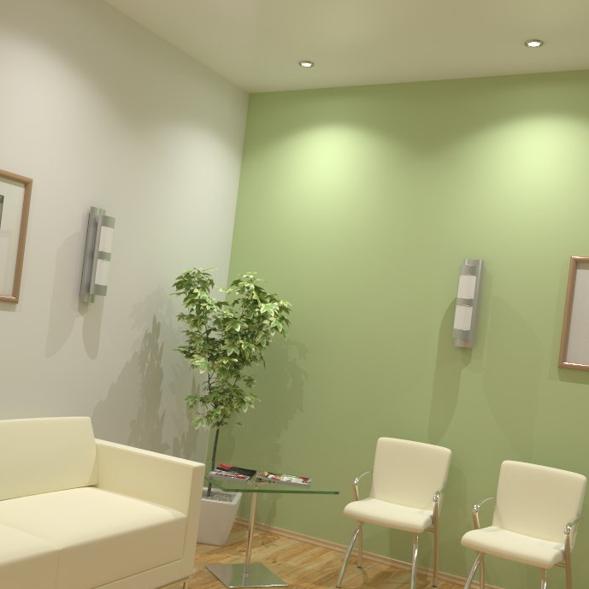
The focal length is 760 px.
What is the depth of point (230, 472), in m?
4.538
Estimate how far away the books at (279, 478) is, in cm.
457.1
